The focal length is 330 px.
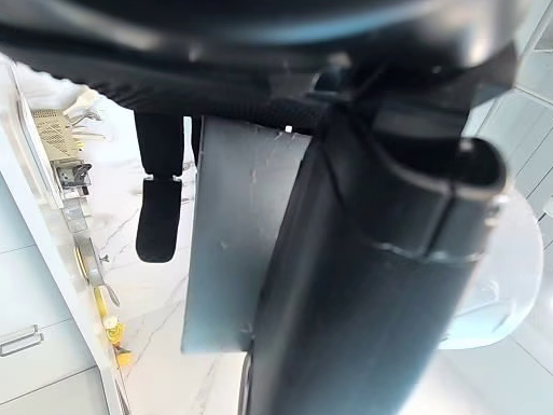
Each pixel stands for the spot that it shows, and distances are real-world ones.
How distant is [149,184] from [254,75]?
0.108 meters

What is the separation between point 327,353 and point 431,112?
0.149 feet

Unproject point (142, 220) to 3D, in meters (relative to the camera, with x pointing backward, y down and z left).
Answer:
(-0.144, 0.006, 0.060)

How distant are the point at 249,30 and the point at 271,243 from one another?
57 mm

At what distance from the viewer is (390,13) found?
0.045 m

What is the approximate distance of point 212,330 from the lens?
0.094m

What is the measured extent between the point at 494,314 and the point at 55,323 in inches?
56.24

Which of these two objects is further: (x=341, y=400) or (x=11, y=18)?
(x=341, y=400)

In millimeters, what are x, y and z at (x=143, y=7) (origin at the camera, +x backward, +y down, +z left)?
(-45, -28, 18)

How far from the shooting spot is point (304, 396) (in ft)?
0.218

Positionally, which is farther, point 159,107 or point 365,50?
point 159,107

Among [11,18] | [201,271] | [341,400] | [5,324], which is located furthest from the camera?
[5,324]

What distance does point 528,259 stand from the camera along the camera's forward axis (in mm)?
120

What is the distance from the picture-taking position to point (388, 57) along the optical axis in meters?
0.050

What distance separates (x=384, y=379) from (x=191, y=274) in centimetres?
5.5

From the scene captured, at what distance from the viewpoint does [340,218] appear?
0.172 ft

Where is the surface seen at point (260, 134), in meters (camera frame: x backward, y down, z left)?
(-0.095, -0.021, 0.005)

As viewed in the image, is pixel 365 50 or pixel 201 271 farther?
pixel 201 271

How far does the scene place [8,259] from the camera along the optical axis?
0.930 meters

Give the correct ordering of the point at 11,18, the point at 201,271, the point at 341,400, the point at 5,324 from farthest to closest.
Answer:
the point at 5,324 > the point at 201,271 > the point at 341,400 > the point at 11,18

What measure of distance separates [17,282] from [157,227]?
3.785 feet

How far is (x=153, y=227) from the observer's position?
0.472ft

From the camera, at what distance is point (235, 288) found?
0.092 metres
